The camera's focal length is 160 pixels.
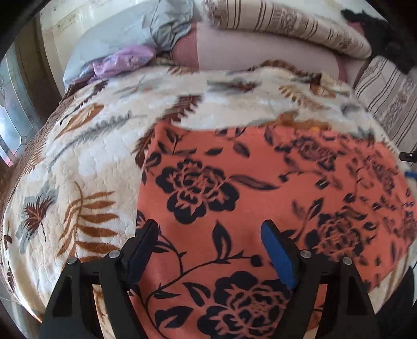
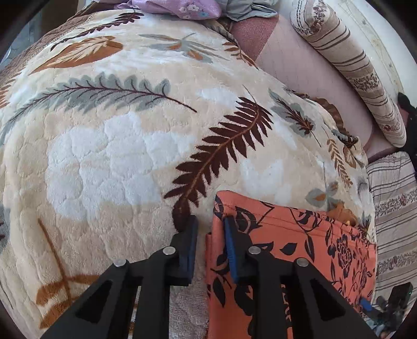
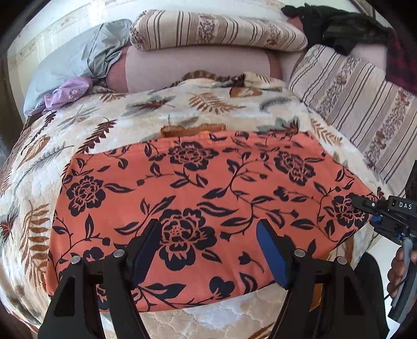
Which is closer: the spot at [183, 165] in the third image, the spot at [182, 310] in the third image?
Going with the spot at [182, 310] in the third image.
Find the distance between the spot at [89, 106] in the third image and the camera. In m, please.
That's 0.417 m.
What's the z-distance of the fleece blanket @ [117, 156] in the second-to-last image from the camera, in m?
The camera is 0.109 m from the fleece blanket @ [117, 156] in the second-to-last image.
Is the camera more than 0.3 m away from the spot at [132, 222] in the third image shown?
no
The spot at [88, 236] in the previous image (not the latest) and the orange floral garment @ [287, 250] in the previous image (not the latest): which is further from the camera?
The orange floral garment @ [287, 250] in the previous image (not the latest) is further away.
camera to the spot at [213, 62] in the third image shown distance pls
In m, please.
It's roughly 0.520 m from the lens.
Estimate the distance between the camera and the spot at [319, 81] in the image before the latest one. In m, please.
About 0.342 m.
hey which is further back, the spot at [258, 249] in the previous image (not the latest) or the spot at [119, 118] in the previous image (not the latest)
The spot at [119, 118] in the previous image (not the latest) is the farther one.
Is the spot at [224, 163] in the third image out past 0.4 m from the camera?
no
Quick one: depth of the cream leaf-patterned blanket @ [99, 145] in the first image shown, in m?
That's 0.231 m.
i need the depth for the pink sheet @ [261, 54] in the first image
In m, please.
Its depth is about 0.425 m.
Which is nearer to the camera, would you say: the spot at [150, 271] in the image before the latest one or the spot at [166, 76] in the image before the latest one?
It's the spot at [150, 271] in the image before the latest one.
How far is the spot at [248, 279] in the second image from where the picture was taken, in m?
0.064 m.
